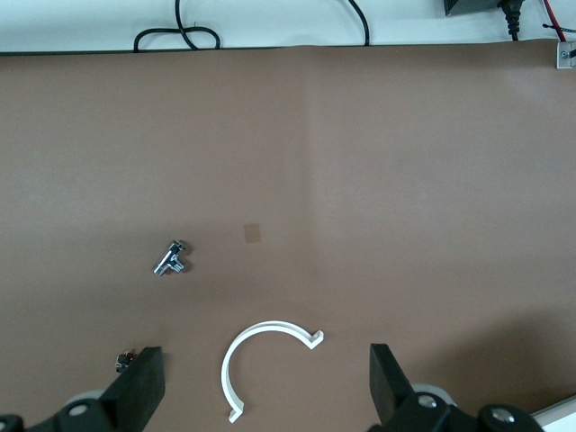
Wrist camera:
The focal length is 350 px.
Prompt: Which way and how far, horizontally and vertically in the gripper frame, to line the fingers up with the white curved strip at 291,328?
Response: It's 1.0 centimeters right and 14.0 centimeters down.

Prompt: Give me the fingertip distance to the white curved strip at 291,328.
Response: I'd put it at 39.2 centimeters.

